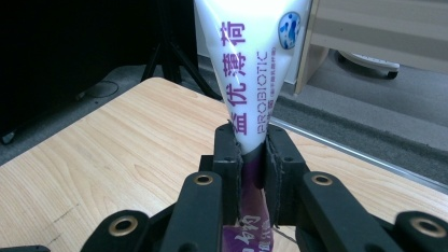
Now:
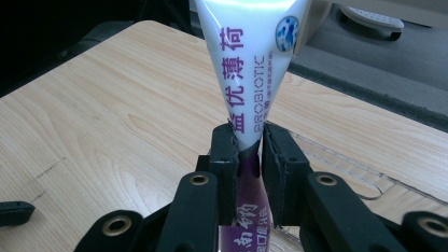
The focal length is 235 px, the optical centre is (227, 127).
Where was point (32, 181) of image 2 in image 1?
[50, 225]
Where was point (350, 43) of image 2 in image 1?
[349, 82]
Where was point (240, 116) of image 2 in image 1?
moved
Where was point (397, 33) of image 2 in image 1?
[394, 73]
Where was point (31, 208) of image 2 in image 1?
[47, 251]
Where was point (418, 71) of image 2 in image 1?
[417, 108]
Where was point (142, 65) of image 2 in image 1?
[149, 118]
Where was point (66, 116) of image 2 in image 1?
[81, 166]
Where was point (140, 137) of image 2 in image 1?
[143, 185]
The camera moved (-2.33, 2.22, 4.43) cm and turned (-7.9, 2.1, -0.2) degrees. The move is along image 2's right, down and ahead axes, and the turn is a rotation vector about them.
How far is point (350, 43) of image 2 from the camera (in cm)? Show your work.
Same point in image 1: (349, 82)
Lens distortion: small
Corrected for the turn = (349, 82) rotated by (7.9, -2.1, 0.2) degrees = (343, 49)
Parallax in x = 343 - 350 = -7 px, too small to triangulate
Estimated depth ~ 139.6 cm
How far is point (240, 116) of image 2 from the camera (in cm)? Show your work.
Same point in image 1: it moved, so can't triangulate
Estimated depth ~ 8.6 cm
